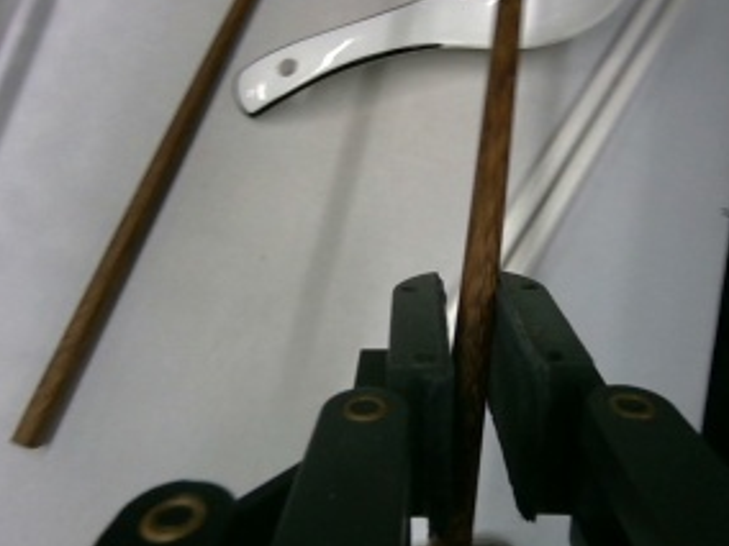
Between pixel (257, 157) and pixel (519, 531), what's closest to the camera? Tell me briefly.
pixel (519, 531)
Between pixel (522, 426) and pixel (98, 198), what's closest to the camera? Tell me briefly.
pixel (522, 426)
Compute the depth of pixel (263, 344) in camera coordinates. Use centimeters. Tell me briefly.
Approximately 17.3 centimeters.
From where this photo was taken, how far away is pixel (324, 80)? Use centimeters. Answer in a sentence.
Pixel (324, 80) sits about 19.0 centimeters away.
